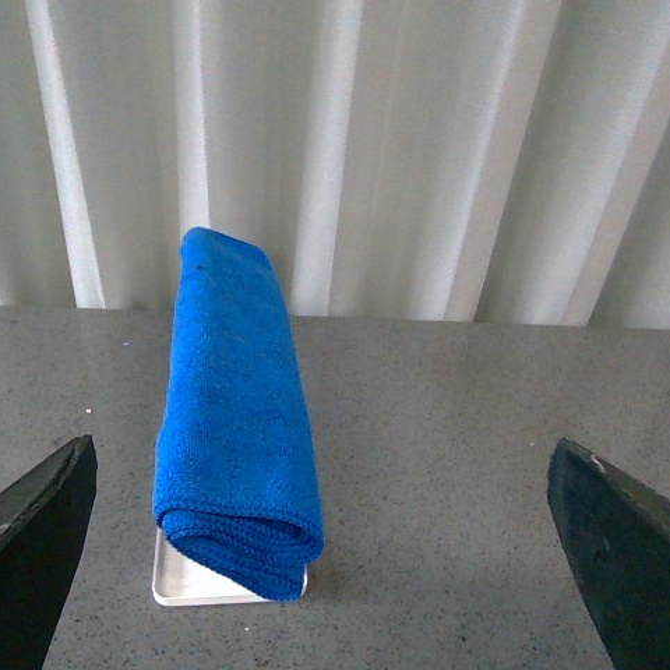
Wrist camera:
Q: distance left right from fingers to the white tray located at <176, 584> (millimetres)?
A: Something like 71 mm left.
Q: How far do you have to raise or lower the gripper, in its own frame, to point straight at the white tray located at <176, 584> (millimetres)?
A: It's 269 mm down.
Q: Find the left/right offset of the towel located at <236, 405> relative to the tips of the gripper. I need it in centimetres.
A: Should be 3 cm left.
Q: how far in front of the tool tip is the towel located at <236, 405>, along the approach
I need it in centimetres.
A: 20 cm from the fingertips.
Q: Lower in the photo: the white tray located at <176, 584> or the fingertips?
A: In the photo, the white tray located at <176, 584> appears lower than the fingertips.
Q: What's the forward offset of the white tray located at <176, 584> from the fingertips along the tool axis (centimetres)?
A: 17 cm ahead.
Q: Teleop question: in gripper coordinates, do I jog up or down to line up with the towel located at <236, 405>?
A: You'd move down.
